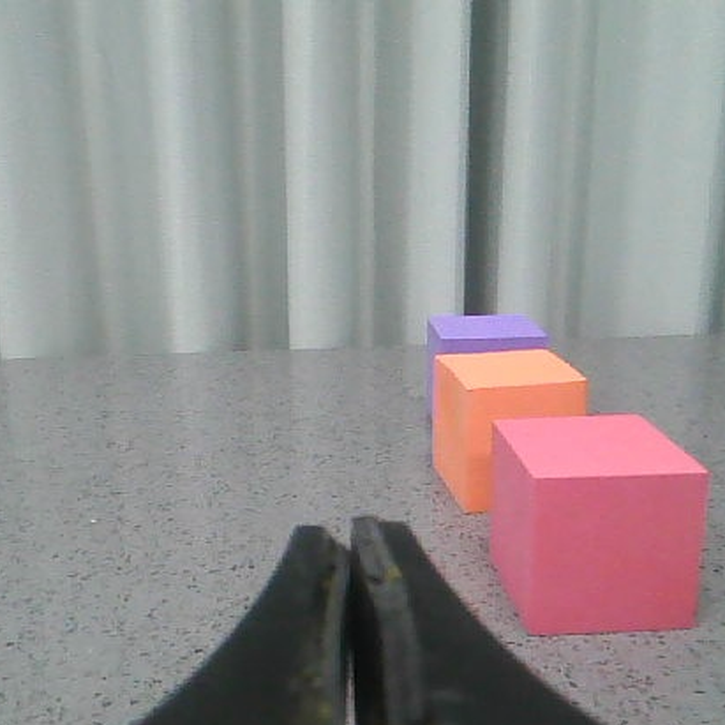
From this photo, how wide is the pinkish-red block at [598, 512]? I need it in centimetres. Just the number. 8
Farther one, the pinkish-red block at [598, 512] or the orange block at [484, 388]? orange block
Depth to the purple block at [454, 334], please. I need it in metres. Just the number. 0.50
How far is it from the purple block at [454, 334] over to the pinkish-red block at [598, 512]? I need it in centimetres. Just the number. 22
